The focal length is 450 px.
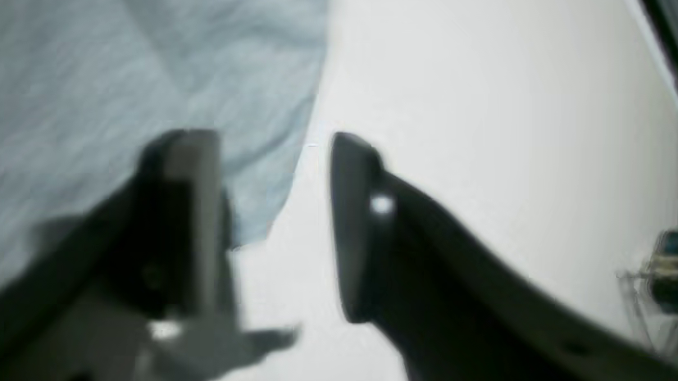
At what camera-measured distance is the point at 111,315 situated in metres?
0.072

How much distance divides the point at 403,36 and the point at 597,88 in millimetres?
242

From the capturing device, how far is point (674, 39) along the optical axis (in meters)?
0.555

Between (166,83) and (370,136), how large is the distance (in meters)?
0.134

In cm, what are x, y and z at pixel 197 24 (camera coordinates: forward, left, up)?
(22.3, 7.4, 8.6)

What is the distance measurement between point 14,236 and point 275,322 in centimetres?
13.8

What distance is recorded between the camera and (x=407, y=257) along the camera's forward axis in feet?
0.287

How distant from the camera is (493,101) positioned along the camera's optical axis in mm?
374

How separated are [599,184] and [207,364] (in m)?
0.402

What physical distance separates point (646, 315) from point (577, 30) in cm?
30.4

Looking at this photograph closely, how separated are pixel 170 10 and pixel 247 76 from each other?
0.052 m

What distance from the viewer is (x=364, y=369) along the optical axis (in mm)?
288

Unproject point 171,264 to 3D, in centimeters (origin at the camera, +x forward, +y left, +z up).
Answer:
(8.8, 3.4, -1.5)

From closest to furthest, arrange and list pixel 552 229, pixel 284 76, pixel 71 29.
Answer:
pixel 71 29 → pixel 284 76 → pixel 552 229

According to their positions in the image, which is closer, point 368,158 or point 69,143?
point 368,158

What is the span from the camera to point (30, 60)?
176 millimetres

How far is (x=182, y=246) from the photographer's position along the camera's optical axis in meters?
0.086

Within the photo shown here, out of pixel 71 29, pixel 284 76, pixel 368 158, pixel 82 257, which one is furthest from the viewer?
pixel 284 76

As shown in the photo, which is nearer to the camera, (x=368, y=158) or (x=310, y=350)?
(x=368, y=158)

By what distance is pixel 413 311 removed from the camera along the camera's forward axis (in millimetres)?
87

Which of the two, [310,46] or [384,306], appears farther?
[310,46]

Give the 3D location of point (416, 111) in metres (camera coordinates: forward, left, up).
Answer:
(0.324, -0.052, 0.055)

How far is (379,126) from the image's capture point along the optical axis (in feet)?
0.989
